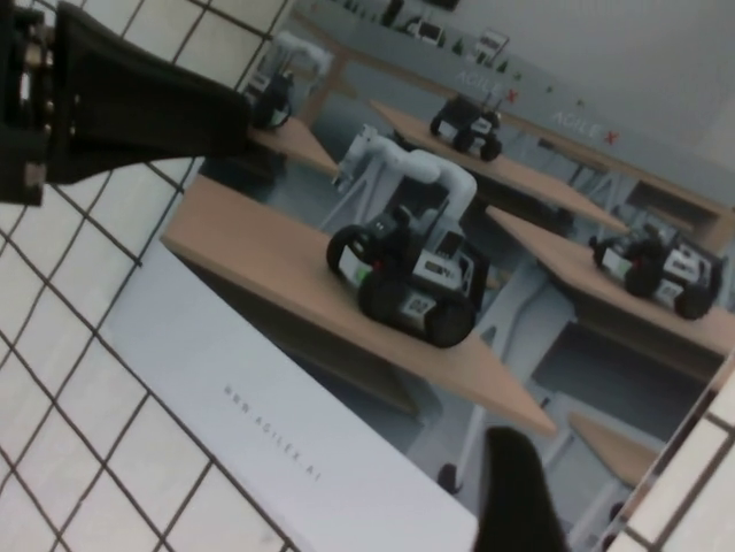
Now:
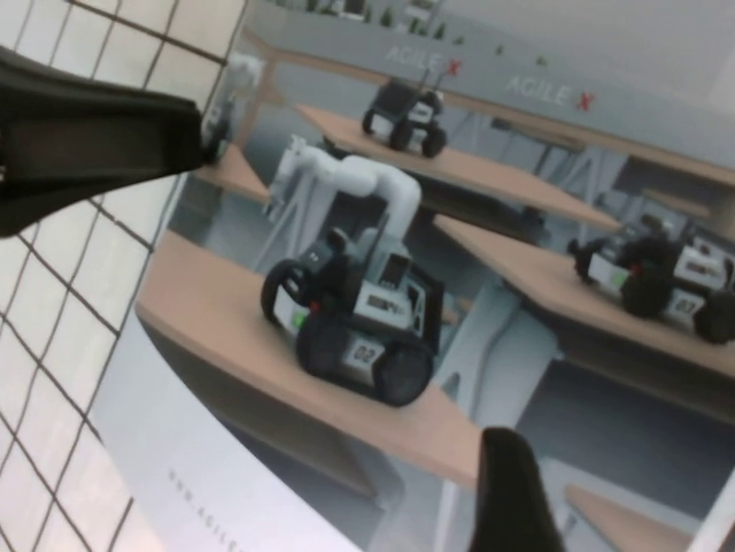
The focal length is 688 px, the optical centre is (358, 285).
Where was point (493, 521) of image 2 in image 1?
on the gripper
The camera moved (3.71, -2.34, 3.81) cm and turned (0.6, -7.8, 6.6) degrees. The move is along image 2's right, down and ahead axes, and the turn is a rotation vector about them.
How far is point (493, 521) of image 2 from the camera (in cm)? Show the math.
Same point in image 1: it moves with the camera, so can't triangulate
Depth ≈ 8.5 cm
